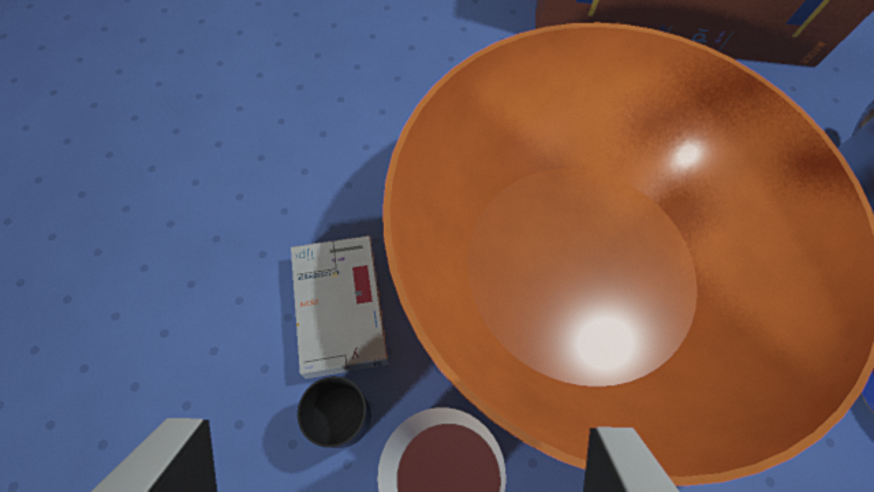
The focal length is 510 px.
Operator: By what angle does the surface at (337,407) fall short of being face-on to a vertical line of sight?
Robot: about 0 degrees
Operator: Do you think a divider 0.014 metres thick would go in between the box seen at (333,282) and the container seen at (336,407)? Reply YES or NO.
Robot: NO
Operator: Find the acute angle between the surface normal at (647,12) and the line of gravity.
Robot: about 90 degrees
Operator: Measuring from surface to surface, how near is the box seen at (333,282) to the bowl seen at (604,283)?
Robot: about 0.030 metres
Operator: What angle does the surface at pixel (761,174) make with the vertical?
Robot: about 28 degrees
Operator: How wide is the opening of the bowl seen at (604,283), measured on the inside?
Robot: about 0.221 metres
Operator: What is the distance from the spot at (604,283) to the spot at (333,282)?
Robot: about 0.156 metres
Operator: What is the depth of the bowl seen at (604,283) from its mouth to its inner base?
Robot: about 0.075 metres
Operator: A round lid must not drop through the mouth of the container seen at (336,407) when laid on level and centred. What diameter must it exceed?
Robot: about 0.029 metres
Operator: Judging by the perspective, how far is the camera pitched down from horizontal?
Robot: about 67 degrees
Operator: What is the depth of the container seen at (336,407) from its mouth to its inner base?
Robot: about 0.033 metres
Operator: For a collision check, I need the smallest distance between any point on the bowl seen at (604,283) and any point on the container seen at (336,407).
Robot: about 0.041 metres
